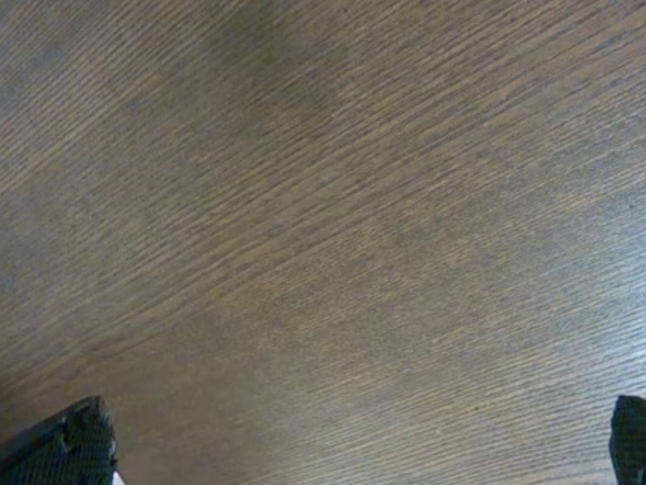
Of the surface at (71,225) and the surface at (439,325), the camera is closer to the surface at (439,325).
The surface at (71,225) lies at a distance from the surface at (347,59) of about 170 mm.
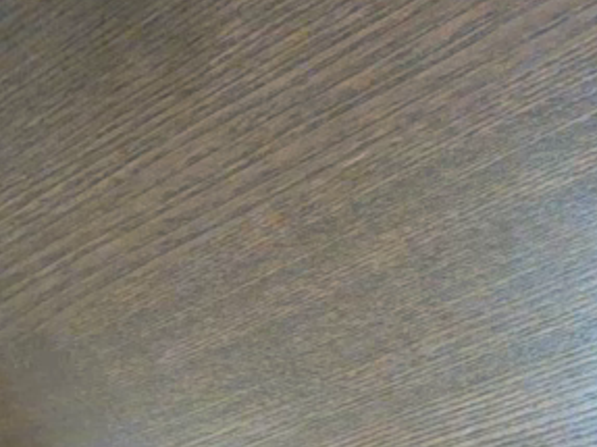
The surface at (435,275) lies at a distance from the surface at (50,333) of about 138 mm.
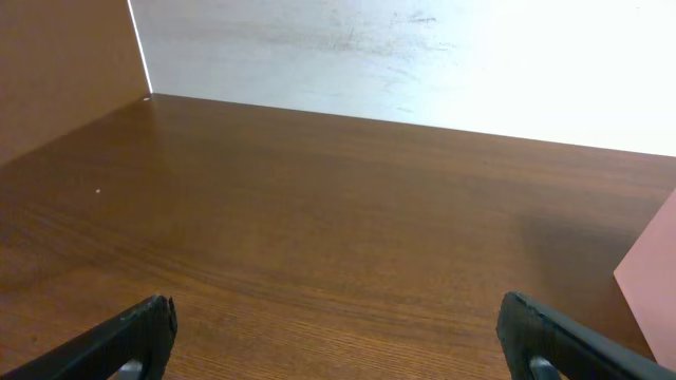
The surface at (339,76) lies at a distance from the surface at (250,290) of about 424 mm.
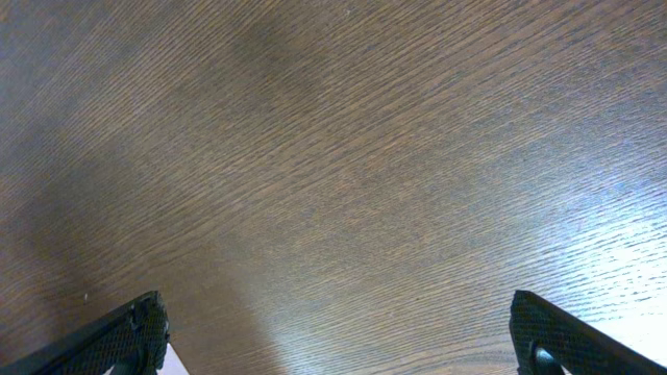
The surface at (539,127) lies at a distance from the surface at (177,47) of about 227 mm.
